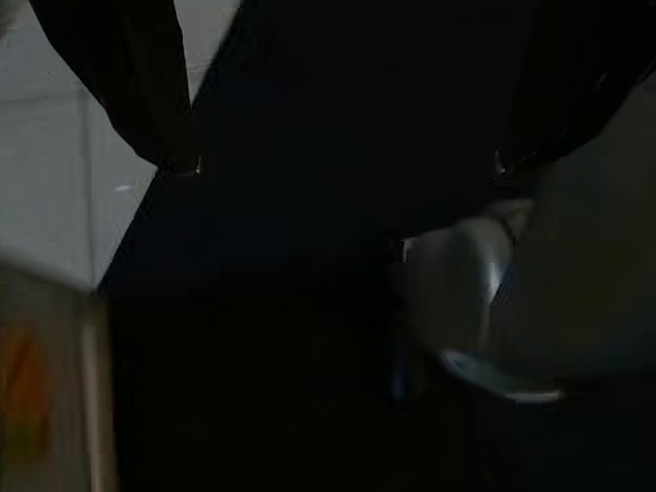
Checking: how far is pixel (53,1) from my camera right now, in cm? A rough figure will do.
It's roughly 6 centimeters from the lens.

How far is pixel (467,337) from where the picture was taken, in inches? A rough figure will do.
I'd estimate 10 inches.

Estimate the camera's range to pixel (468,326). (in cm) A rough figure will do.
Somewhere near 26 centimeters.

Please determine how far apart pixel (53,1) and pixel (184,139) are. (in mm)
It comes to 38 millimeters.

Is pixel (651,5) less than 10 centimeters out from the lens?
yes

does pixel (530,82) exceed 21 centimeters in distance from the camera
no

